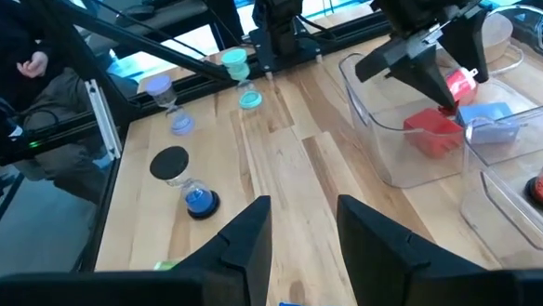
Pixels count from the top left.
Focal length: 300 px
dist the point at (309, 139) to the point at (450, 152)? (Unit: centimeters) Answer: 19.1 cm.
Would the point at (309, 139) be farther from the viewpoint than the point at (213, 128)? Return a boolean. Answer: False
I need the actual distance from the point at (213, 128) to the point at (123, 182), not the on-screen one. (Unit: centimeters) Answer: 17.5 cm.
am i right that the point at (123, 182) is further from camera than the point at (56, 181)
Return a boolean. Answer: False
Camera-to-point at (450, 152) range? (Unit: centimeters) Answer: 37.0 cm.
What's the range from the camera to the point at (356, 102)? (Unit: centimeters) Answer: 37.0 cm.
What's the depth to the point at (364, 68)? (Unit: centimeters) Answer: 30.3 cm.
